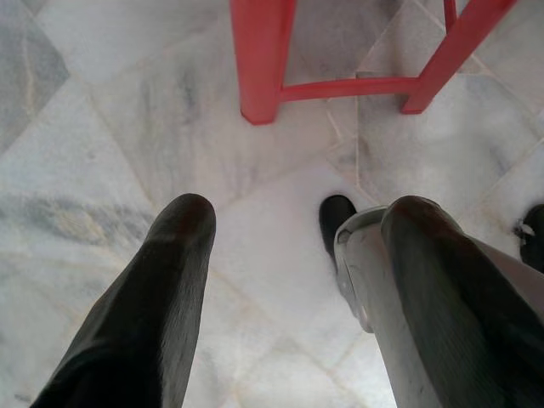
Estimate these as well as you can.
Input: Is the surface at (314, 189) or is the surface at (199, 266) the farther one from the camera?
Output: surface at (314, 189)
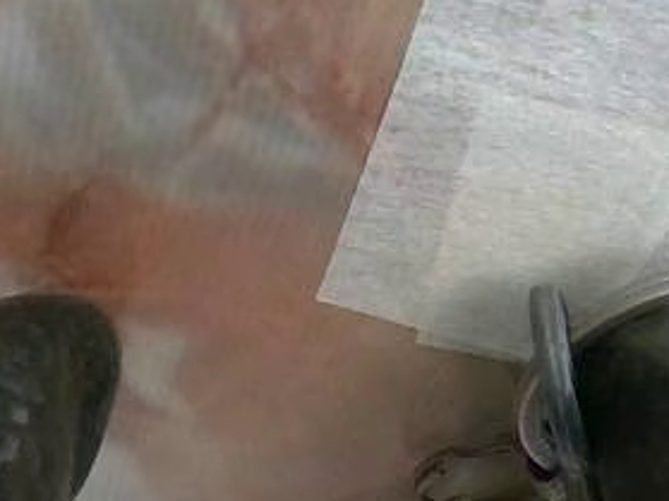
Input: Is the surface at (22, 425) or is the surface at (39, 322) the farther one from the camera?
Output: surface at (39, 322)
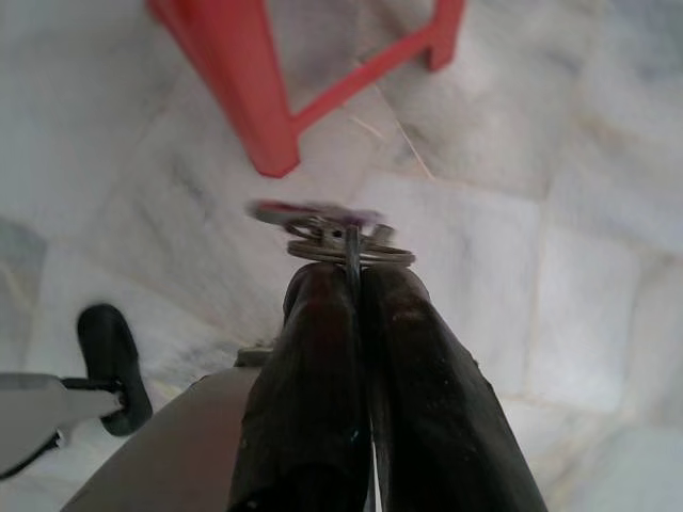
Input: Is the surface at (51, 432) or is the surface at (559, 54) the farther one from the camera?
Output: surface at (559, 54)
